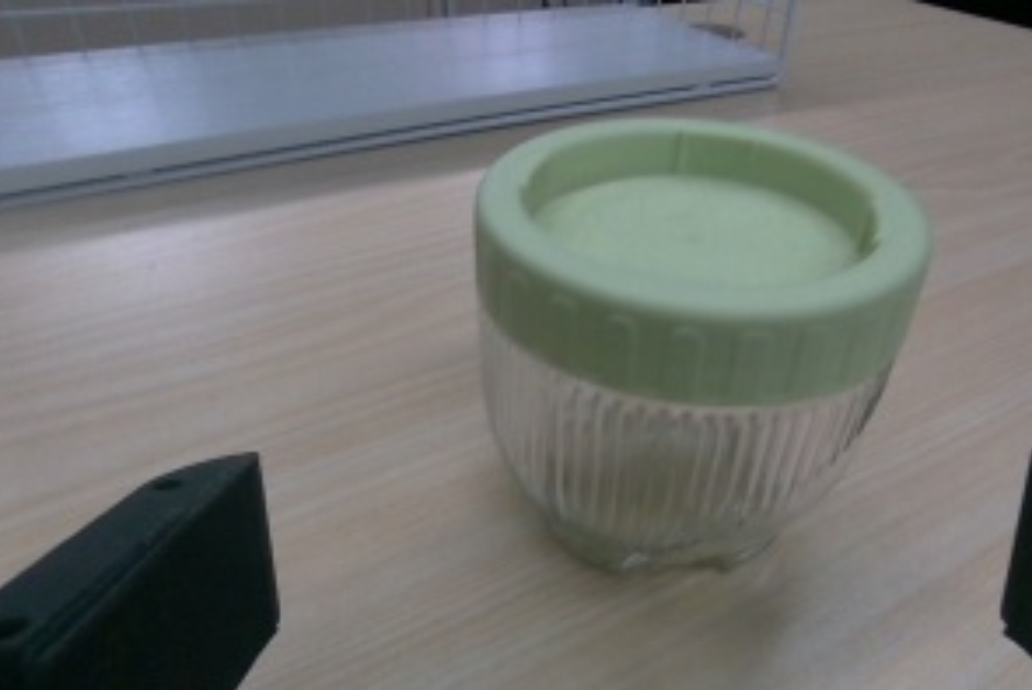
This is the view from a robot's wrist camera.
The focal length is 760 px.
From the camera's viewpoint, the closer of the basket and the jar is the jar.
A grasp on the jar requires a jaw opening of about 0.07m.
